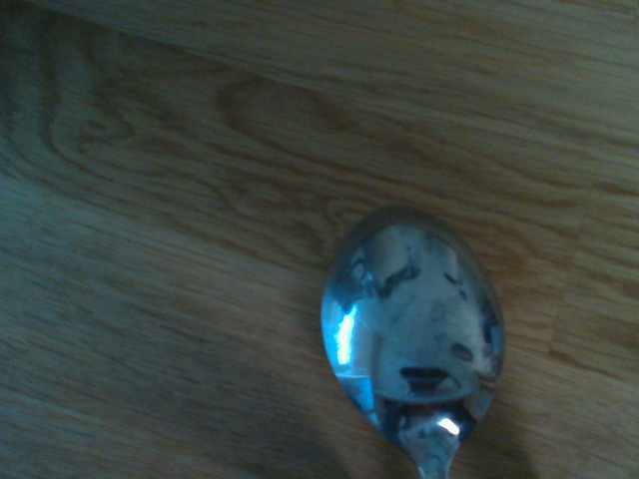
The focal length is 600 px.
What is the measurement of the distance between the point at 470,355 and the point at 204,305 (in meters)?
0.07

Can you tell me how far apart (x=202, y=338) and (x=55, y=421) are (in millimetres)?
40

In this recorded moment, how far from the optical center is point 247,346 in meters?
0.15

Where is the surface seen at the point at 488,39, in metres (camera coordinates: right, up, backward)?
(0.044, 0.052, -0.161)

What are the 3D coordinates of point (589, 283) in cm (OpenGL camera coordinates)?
(6.6, -1.2, -15.0)

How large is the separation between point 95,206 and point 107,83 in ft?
0.11

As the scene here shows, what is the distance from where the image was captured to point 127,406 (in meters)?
0.15

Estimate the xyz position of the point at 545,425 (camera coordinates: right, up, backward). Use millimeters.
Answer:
(53, -45, -145)

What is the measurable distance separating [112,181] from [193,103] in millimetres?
29

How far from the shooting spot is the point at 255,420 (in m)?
0.15

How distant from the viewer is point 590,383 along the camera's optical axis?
146 mm

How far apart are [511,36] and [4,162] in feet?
0.45

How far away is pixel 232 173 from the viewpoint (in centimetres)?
15.6

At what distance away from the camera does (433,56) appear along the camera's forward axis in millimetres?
161

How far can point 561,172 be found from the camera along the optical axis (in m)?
0.15

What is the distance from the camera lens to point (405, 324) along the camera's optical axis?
128mm

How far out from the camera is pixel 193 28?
16.2 cm
